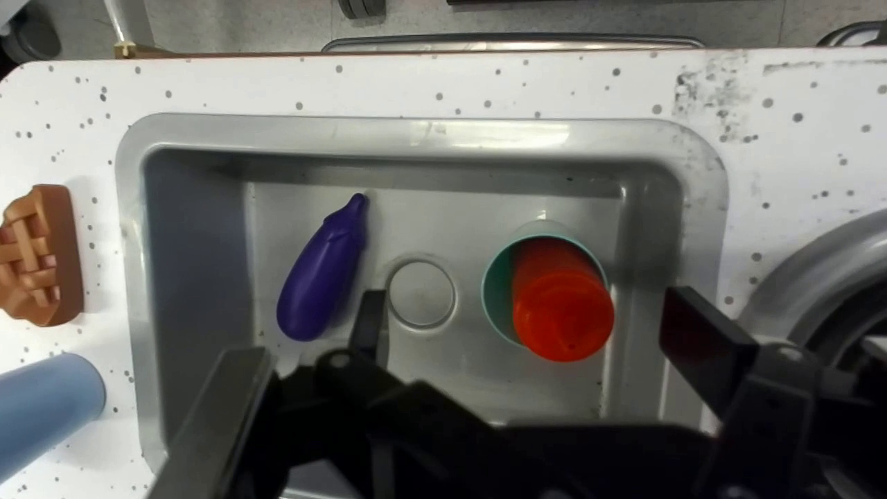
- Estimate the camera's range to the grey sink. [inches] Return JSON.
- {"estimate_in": 7.7}
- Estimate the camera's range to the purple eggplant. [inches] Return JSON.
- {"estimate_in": 10.9}
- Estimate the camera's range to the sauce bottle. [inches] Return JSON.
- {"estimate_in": 6.1}
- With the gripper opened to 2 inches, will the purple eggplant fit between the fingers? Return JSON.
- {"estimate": true}
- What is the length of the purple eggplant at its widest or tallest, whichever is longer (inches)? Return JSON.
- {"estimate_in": 3.5}
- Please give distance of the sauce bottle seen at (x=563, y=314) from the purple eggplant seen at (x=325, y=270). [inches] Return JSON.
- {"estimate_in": 6.3}
